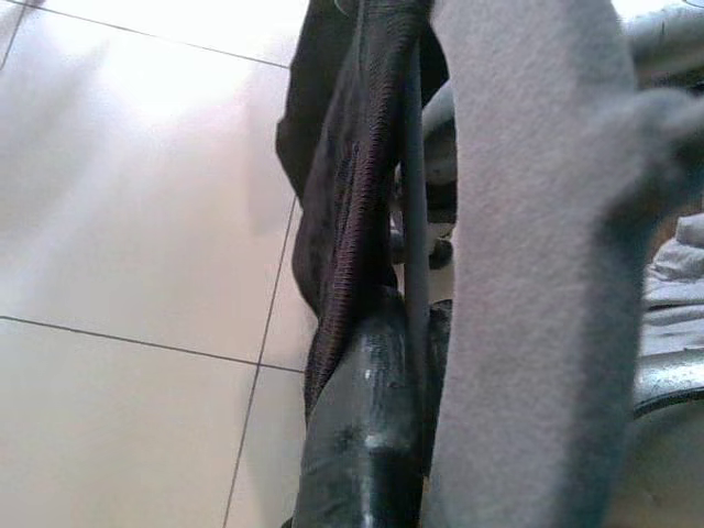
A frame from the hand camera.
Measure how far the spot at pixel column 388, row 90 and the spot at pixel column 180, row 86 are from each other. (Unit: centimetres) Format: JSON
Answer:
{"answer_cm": 86.4}
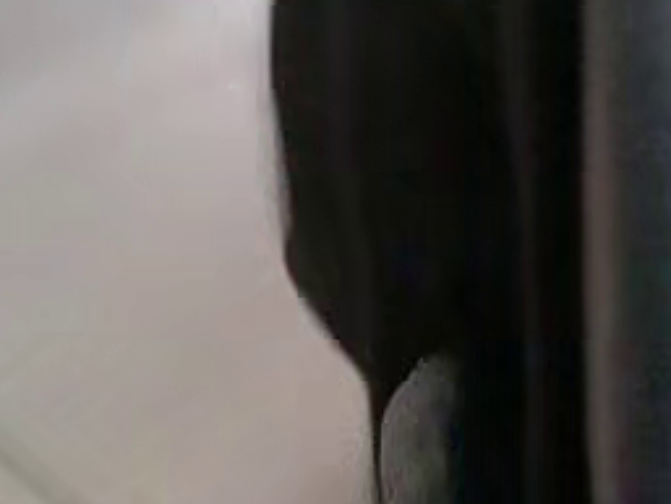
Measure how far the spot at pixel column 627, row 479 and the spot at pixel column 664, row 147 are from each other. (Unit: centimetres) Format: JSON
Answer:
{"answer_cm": 1.9}
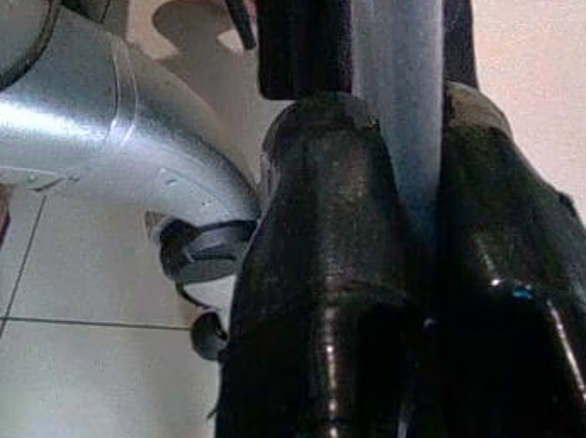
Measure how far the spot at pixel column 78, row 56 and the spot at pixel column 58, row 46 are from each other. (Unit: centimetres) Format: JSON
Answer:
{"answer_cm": 1.2}
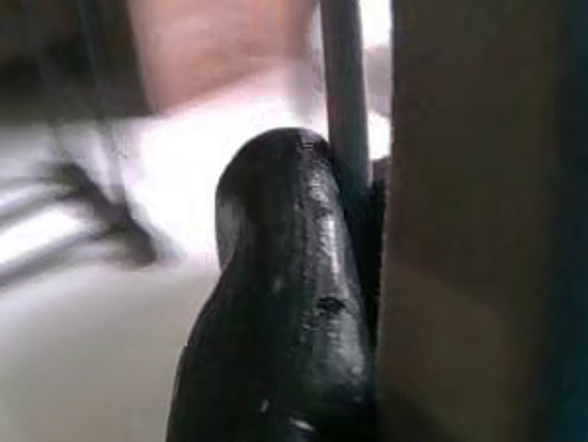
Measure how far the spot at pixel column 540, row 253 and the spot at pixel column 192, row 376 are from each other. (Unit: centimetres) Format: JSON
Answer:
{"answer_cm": 3.1}
